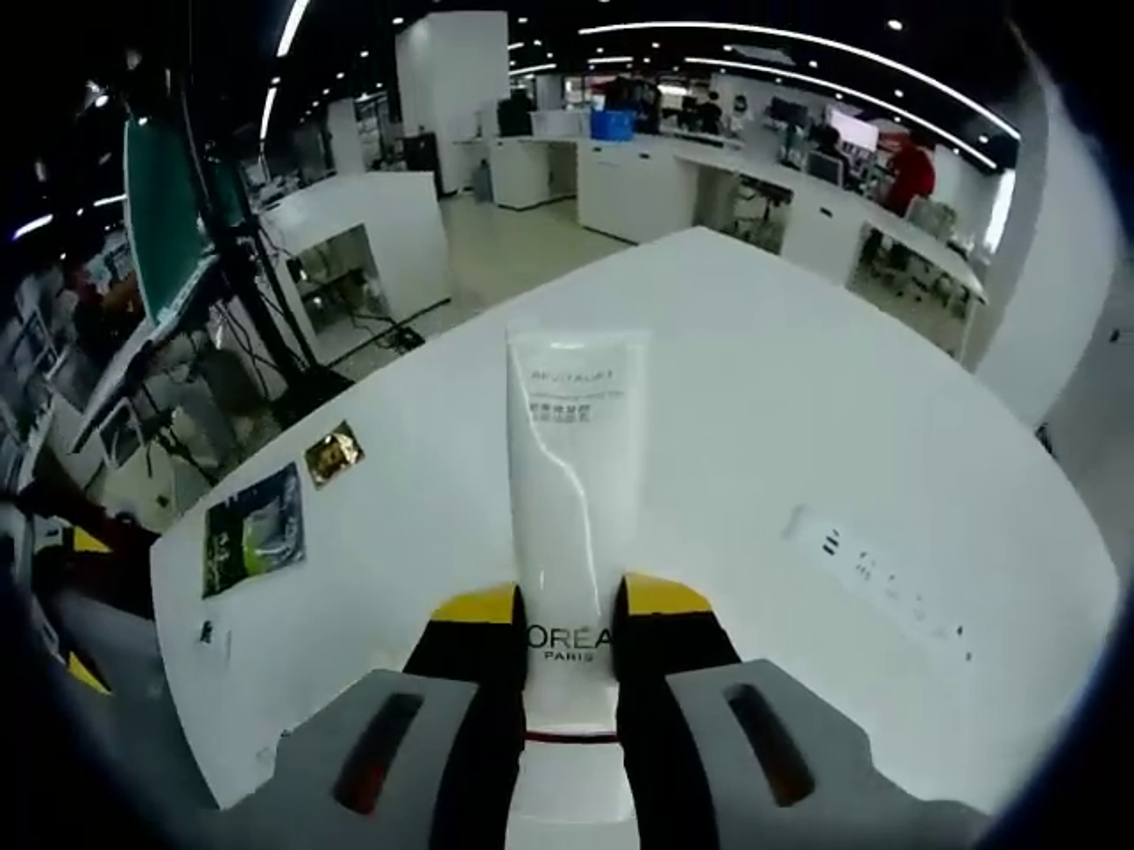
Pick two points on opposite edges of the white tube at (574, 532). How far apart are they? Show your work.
Physical span: about 3.3 cm
Edges: (514, 532), (633, 532)
Span in pixels = 633 - 514 = 119 px
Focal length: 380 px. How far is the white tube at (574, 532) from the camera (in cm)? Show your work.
Distance = focal length * physical span / span in pixels = 380 * 3.3 / 119 = 10.5 cm
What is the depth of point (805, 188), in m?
1.534
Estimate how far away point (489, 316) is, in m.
0.486
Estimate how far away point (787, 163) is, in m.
3.239
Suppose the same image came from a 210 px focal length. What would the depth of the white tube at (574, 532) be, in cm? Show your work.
Distance = focal length * physical span / span in pixels = 210 * 3.3 / 119 = 5.8 cm
